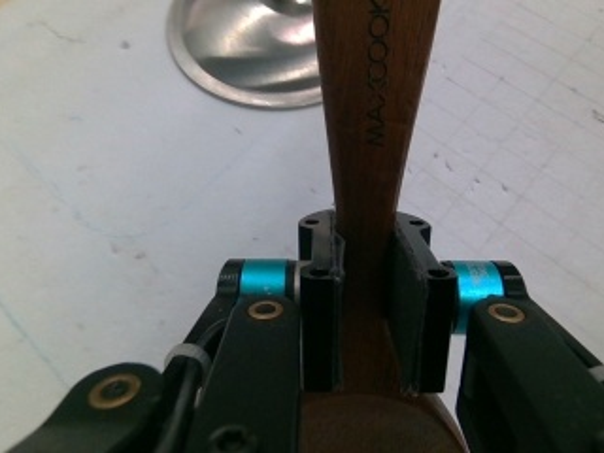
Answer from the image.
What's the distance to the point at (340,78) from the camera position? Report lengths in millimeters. ~74 mm
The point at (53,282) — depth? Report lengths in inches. ~8.1 in
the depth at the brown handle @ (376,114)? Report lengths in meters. ~0.077 m
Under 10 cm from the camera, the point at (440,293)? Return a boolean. true
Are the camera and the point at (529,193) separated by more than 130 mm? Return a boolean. true
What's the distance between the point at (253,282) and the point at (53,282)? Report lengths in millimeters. ~167 mm
